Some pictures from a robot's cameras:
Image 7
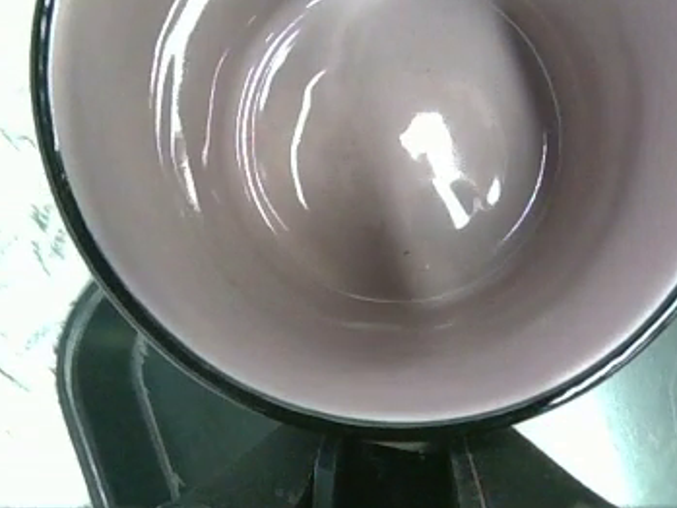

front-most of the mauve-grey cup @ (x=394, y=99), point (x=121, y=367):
The mauve-grey cup @ (x=394, y=99).
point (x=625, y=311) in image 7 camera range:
8.9 cm.
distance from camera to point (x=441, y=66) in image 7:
12.4 cm.
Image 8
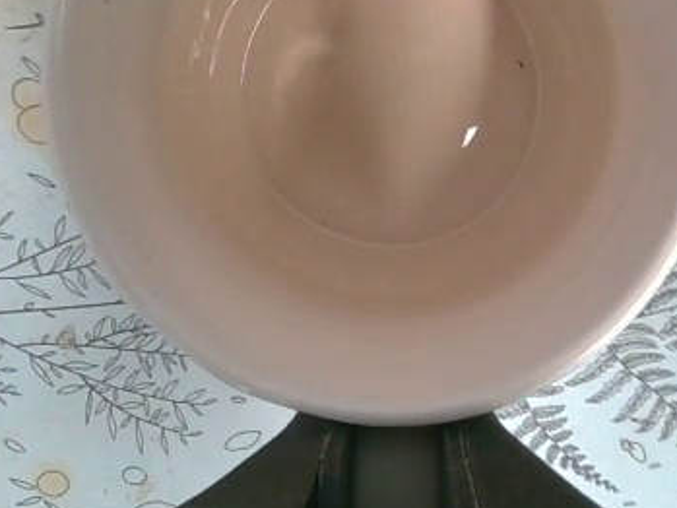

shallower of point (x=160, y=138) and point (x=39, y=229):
Point (x=160, y=138).
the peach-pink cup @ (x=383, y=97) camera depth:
12.9 cm.
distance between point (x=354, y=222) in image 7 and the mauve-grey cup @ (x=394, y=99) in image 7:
2.1 cm.
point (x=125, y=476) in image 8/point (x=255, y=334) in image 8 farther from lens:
Point (x=125, y=476) in image 8.
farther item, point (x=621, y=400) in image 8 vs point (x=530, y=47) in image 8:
Point (x=621, y=400) in image 8.
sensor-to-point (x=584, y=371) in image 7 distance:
8.7 cm.
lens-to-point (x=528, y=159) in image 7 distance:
12.6 cm.
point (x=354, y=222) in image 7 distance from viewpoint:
12.7 cm.
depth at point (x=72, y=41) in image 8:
9.9 cm.
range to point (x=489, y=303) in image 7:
11.8 cm.
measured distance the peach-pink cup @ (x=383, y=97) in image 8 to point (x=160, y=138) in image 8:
3.9 cm.
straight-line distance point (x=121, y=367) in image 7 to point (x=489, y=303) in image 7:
16.3 cm.
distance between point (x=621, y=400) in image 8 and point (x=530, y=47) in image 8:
11.8 cm.
